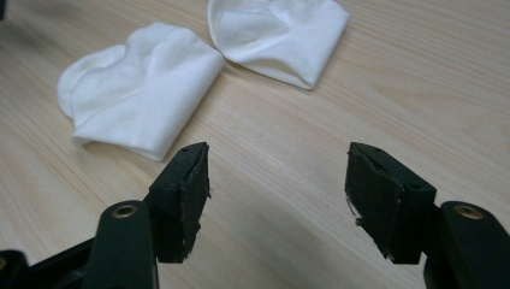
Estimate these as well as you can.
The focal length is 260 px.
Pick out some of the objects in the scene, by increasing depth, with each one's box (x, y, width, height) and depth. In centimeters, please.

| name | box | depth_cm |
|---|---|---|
| white baby mitten | [58, 23, 166, 137] | 15.3 |
| white baby mitten | [208, 0, 141, 89] | 18.1 |

